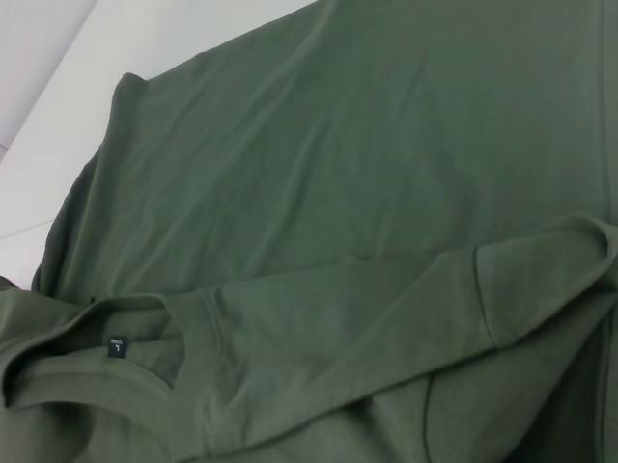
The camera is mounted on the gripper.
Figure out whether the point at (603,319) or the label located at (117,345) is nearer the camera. That would be the point at (603,319).
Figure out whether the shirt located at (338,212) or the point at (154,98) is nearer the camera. That would be the shirt located at (338,212).
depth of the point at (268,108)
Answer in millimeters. 467 millimeters or so.
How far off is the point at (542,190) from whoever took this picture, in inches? About 10.6 inches.
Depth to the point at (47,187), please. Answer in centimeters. 68.9 centimeters.
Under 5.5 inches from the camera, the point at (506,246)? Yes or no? No
